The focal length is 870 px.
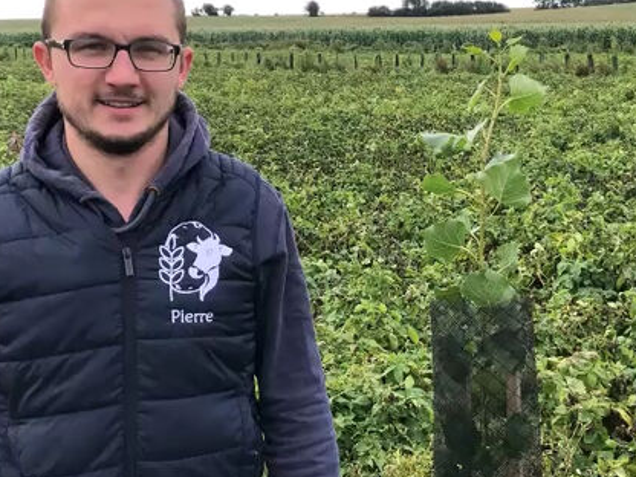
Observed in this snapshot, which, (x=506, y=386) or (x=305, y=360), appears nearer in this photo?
(x=305, y=360)

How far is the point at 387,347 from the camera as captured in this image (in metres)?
5.46

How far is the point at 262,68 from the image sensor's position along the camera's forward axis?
33.3 metres

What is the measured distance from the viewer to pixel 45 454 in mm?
1797

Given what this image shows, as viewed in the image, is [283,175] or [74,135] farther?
[283,175]

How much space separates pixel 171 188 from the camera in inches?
72.8

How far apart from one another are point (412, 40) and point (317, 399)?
48.1 meters

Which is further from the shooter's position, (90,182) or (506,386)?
(506,386)

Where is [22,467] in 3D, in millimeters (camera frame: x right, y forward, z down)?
(-607, 1811, 469)

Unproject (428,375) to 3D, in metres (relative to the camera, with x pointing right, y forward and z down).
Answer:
(0.61, 4.82, 0.76)

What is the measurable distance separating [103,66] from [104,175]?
0.24m

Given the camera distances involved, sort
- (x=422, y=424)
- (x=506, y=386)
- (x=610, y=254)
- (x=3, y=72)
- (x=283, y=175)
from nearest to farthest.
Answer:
(x=506, y=386) < (x=422, y=424) < (x=610, y=254) < (x=283, y=175) < (x=3, y=72)

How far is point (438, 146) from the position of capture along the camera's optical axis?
2565 millimetres

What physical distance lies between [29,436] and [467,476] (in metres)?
1.23

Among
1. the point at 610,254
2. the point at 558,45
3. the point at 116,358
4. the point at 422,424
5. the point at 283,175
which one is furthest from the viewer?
the point at 558,45

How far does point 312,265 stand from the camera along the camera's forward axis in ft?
23.3

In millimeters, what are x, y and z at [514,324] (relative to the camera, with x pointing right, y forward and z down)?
(540, 2379, 237)

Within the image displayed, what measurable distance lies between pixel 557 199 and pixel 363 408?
4494mm

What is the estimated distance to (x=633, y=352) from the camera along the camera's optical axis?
495 centimetres

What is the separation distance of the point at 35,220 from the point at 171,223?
28cm

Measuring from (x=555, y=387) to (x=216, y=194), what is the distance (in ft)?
8.26

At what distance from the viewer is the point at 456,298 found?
2.59 m

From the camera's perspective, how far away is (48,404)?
1801 millimetres
